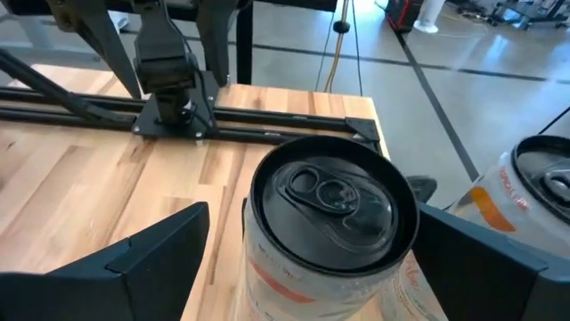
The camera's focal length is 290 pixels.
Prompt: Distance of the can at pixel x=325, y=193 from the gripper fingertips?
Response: 0.6 inches.

